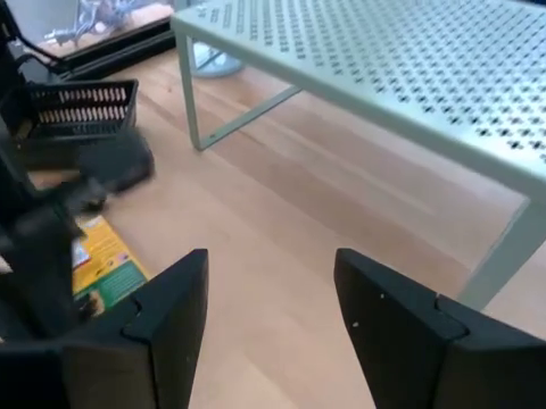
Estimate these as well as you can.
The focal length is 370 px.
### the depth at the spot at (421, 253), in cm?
That's 34.0cm.

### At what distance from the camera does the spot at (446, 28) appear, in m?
Estimated at 0.303m.

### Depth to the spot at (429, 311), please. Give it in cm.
7.1cm from the camera.

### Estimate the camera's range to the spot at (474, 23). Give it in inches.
It's 12.2in away.

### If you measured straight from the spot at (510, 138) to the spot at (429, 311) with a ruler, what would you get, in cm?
About 17.3cm.

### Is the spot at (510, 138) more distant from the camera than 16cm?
yes

